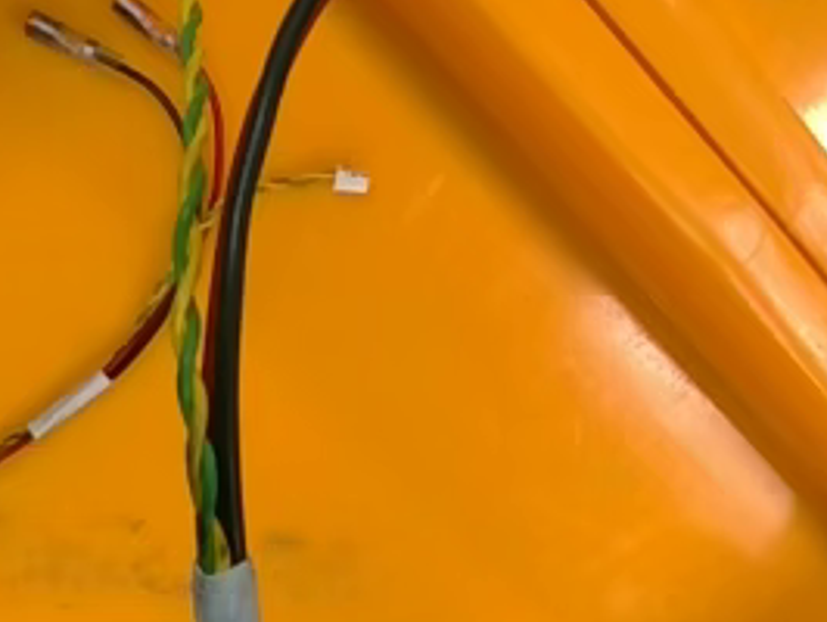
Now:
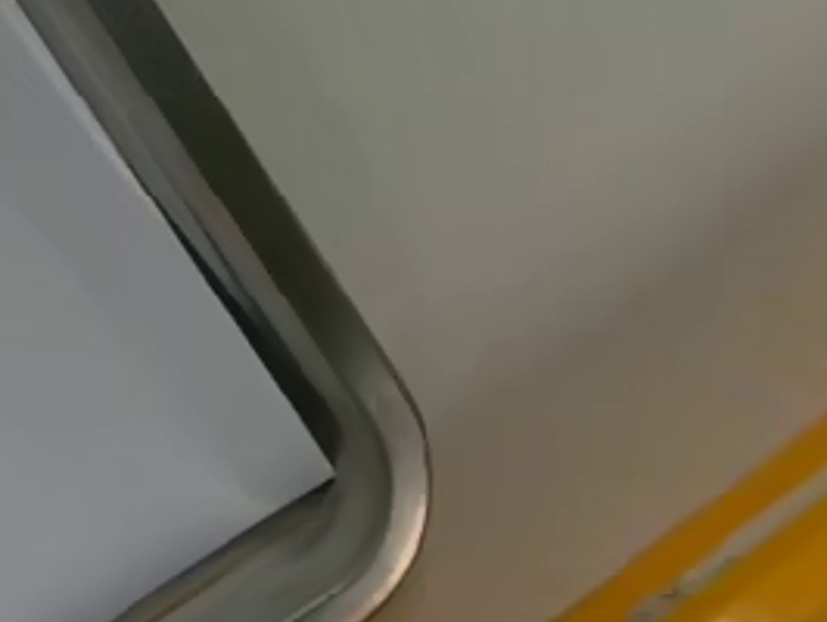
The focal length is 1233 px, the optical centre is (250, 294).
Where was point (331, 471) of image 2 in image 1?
out of view
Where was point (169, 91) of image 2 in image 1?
out of view
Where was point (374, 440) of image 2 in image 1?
out of view
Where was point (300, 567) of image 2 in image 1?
out of view
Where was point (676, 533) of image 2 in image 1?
out of view
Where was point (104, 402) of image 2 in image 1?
out of view
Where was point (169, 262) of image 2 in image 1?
out of view
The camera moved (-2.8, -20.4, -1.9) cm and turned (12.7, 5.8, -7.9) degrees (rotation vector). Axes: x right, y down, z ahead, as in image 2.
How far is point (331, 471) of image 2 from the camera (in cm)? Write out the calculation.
Match in image 1: out of view, so can't triangulate
Depth by eye ≈ 28.9 cm
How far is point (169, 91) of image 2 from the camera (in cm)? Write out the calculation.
Match in image 1: out of view, so can't triangulate
Depth by eye ≈ 25.8 cm
